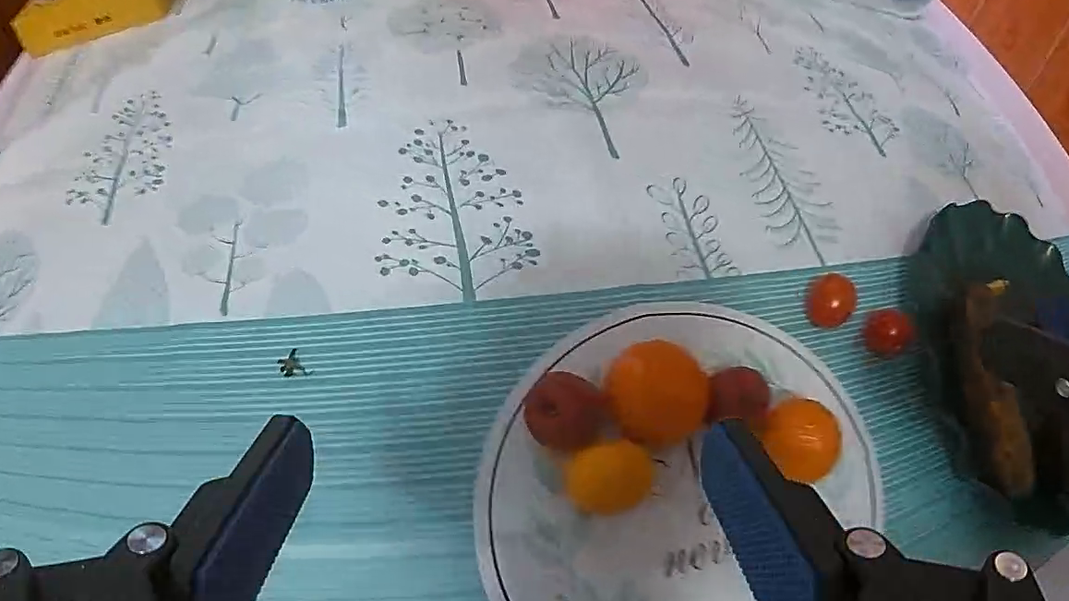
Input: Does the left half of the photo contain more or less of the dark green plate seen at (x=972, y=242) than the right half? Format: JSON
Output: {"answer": "less"}
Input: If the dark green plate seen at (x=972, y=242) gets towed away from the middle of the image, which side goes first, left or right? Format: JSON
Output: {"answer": "right"}
